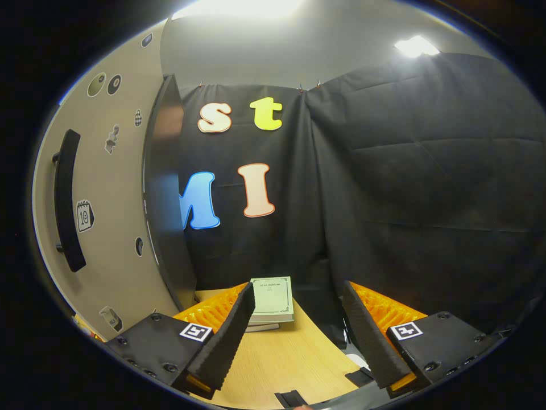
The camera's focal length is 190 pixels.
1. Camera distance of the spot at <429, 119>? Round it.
Depth: 41cm.
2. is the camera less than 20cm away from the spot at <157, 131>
No.
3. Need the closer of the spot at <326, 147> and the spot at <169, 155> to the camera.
the spot at <169, 155>
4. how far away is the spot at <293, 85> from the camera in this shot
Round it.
It's about 99cm away.
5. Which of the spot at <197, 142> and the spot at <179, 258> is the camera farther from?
The spot at <197, 142>.
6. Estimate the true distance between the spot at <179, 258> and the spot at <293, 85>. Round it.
~129cm
